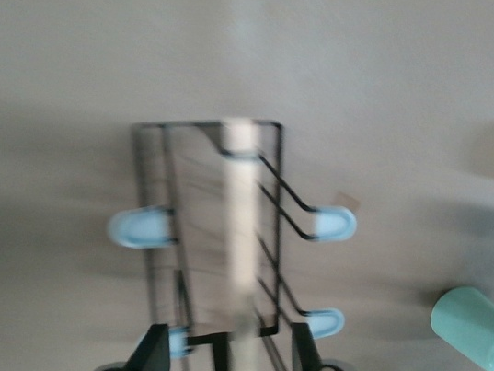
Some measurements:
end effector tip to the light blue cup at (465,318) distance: 34.9 cm.
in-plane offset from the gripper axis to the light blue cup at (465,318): 25.0 cm right / 8.6 cm down.
